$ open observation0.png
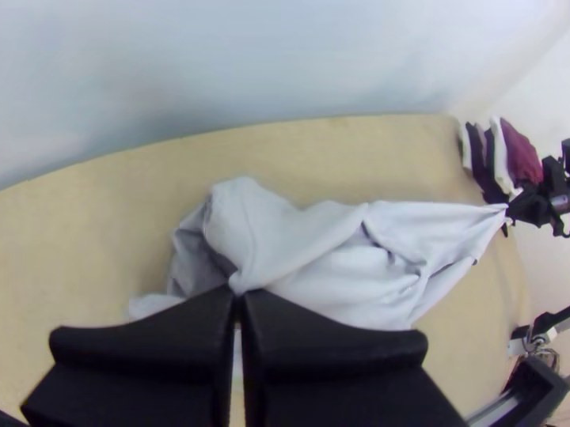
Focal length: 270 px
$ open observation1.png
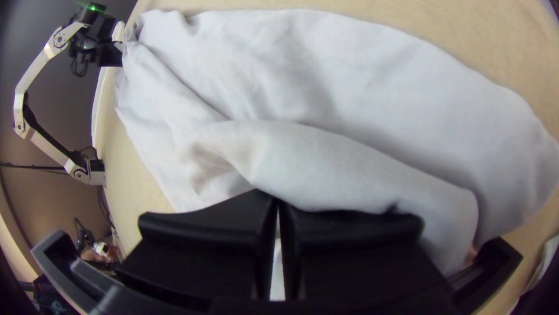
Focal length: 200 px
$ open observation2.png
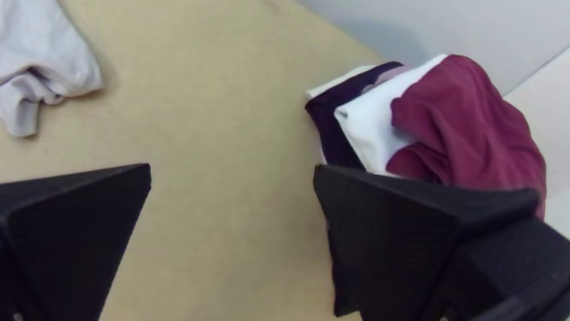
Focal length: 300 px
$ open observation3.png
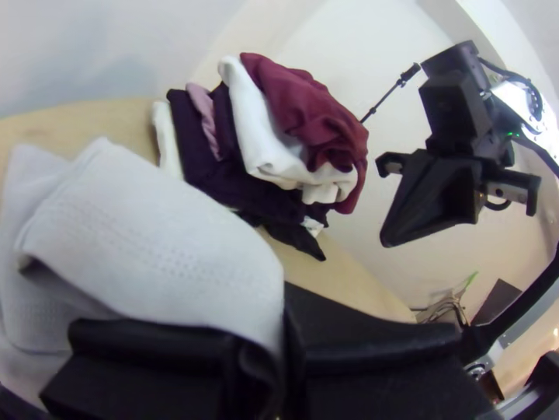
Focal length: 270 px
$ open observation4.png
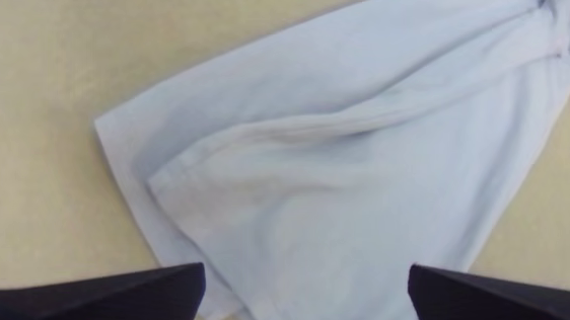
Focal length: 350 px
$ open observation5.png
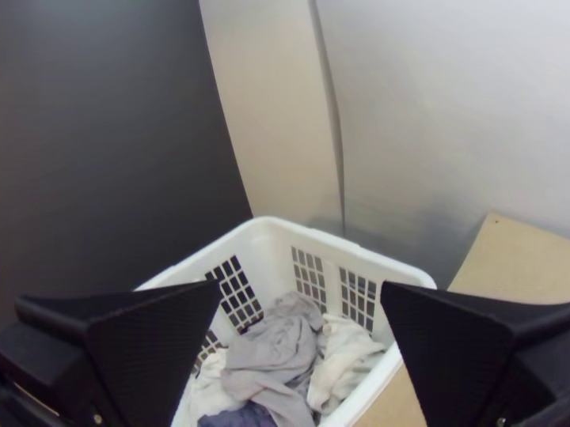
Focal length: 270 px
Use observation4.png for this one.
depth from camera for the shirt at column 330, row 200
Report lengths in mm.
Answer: 208 mm
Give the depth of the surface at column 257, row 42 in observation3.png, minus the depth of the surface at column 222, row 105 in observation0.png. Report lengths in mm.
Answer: 621 mm
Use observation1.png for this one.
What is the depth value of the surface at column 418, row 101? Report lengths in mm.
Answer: 81 mm
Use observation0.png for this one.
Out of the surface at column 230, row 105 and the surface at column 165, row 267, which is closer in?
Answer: The surface at column 165, row 267
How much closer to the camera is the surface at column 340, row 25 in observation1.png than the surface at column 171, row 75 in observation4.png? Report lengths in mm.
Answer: 101 mm
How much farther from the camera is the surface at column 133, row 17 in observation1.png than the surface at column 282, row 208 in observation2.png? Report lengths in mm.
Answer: 107 mm
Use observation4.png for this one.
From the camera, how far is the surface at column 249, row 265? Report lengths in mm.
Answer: 182 mm
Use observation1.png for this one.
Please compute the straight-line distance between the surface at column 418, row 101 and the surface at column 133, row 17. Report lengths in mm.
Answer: 715 mm
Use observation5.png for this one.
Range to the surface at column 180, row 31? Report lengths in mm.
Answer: 823 mm
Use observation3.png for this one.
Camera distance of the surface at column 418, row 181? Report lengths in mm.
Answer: 169 mm
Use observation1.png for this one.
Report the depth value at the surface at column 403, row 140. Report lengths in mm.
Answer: 84 mm
